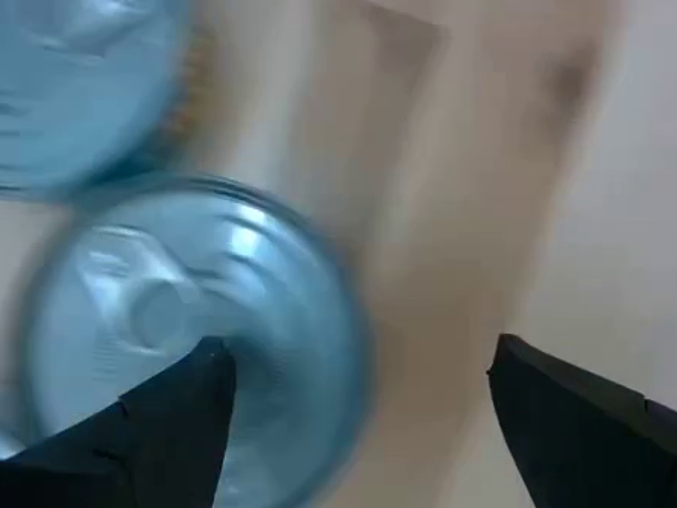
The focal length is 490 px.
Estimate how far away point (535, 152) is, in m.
0.137
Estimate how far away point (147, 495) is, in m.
0.064
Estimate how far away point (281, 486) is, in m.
0.117
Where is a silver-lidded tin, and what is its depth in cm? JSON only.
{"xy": [192, 263], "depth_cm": 11.5}
